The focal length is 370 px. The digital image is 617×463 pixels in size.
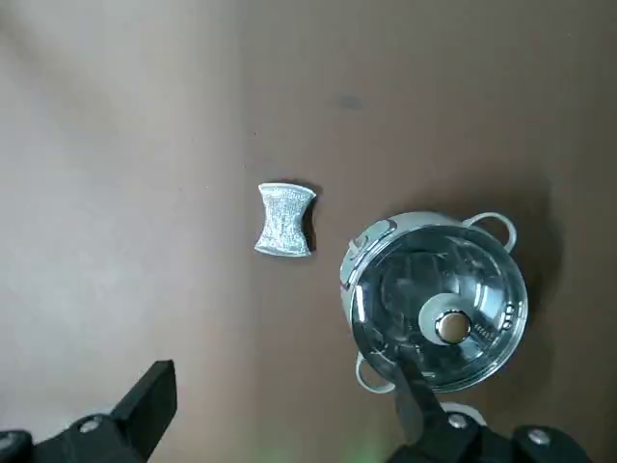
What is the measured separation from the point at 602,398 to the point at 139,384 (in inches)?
32.42

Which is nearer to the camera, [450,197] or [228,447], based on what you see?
[450,197]

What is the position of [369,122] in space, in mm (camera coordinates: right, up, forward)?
(96, 176, 597)

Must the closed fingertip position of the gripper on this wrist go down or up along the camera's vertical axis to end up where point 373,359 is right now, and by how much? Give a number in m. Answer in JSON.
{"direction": "down", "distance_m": 0.125}

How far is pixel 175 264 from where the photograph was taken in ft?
2.095

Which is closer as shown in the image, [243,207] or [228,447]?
[243,207]

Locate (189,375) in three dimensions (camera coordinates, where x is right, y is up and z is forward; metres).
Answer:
(-0.216, -0.256, 0.668)

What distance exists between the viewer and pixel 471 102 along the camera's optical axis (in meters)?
0.589

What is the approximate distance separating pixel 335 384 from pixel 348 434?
0.103 m

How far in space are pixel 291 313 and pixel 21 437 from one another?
0.560 metres

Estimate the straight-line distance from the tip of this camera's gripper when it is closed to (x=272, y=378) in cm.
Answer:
55.4

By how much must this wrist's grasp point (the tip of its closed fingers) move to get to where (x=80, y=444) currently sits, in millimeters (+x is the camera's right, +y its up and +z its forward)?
(-47, 4, -66)

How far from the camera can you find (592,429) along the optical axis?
66.7cm

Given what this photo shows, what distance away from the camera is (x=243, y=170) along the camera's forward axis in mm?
612

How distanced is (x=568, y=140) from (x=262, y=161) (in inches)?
19.41

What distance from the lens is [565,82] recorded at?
1.907ft

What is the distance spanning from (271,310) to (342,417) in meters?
0.239

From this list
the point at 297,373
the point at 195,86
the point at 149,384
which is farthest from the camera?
the point at 297,373

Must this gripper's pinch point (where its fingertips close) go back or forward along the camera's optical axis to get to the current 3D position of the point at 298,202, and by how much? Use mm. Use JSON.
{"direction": "forward", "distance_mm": 448}

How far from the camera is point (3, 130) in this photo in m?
0.611

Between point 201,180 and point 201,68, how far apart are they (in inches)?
6.95

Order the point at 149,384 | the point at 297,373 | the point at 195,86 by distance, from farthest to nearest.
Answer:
1. the point at 297,373
2. the point at 195,86
3. the point at 149,384

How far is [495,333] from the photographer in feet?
1.739

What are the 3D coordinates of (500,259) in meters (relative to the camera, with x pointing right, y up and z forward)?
(0.256, -0.036, 0.498)

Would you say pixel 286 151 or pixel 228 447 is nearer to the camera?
pixel 286 151

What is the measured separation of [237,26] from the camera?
0.579 m

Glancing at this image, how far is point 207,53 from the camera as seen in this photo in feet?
1.921
